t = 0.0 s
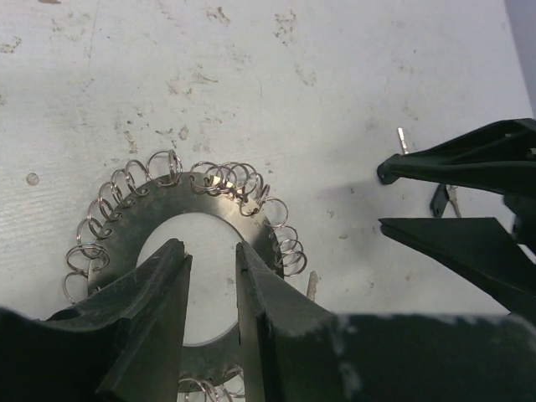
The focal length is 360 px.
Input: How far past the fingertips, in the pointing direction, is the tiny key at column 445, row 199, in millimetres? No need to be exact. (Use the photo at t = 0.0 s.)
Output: 183 mm
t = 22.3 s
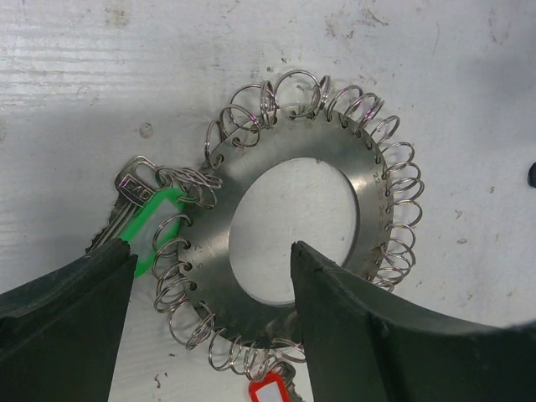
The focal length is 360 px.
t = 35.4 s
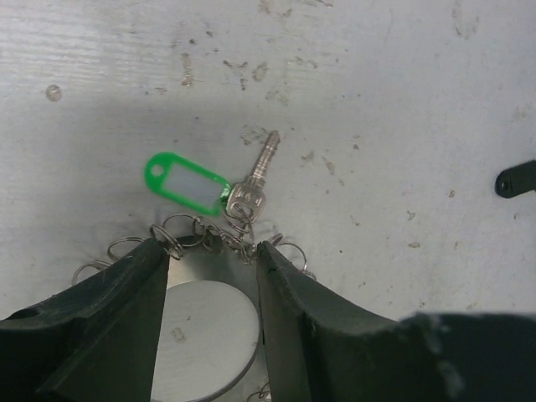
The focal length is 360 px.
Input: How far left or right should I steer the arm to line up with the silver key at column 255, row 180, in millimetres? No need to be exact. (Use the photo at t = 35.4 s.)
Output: right by 23 mm
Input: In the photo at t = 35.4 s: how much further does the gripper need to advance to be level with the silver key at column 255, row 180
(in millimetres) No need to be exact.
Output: 57 mm
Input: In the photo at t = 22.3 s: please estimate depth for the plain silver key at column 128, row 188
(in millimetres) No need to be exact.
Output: 163 mm
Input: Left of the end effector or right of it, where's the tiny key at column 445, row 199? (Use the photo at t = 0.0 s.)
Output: right
